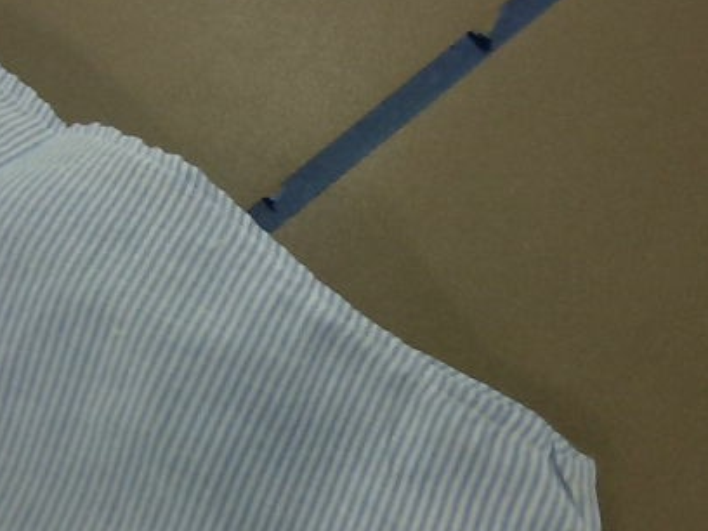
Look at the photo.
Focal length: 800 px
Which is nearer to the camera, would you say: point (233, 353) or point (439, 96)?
point (233, 353)

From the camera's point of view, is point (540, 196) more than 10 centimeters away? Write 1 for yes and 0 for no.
1

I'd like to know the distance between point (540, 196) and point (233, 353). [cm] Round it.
9 centimeters

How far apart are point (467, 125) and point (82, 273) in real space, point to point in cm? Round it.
11 centimeters

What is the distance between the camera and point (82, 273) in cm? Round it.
18 centimeters

